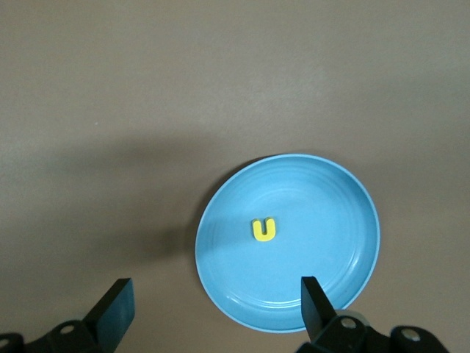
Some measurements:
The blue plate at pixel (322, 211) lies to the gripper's right.
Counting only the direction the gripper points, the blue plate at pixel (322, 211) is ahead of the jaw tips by 5.9 inches.
